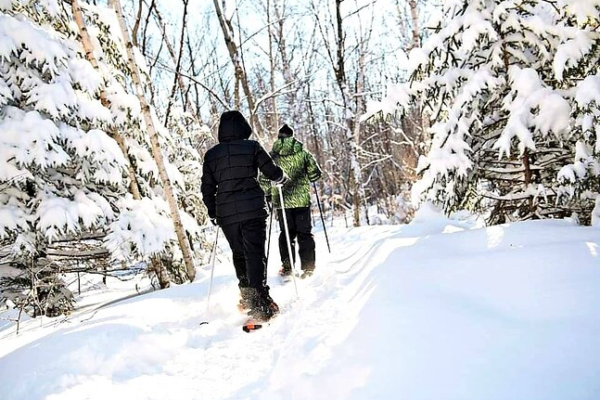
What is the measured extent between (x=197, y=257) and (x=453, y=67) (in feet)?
18.1

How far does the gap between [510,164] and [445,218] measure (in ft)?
3.56

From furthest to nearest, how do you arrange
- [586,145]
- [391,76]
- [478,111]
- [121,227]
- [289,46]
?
[391,76] > [289,46] > [121,227] > [478,111] > [586,145]

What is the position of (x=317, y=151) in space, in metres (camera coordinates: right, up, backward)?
(1.33, 3.63, -29.01)

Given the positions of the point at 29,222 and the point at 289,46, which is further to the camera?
the point at 289,46

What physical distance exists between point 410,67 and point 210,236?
6.08 meters

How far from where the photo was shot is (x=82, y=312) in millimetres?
5414

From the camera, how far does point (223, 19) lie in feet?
33.9

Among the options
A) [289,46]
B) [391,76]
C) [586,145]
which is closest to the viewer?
[586,145]

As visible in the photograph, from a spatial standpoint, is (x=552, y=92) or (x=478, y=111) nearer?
(x=552, y=92)

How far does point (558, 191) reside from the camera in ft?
12.9

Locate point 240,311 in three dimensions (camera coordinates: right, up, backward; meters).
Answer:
(-0.65, -1.22, -4.24)

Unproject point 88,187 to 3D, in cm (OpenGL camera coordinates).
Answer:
(-314, 18, -575)

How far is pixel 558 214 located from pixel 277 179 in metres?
3.42

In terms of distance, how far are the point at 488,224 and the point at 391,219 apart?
10743 millimetres

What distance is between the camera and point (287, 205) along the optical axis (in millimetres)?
5248

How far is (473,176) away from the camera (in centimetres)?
454

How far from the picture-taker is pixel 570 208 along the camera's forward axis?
4176 mm

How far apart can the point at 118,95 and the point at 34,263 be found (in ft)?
8.77

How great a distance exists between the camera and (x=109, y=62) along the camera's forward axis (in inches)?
257

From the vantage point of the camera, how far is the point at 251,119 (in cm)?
1080

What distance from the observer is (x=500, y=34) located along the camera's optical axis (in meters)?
4.25

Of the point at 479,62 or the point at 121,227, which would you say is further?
the point at 121,227
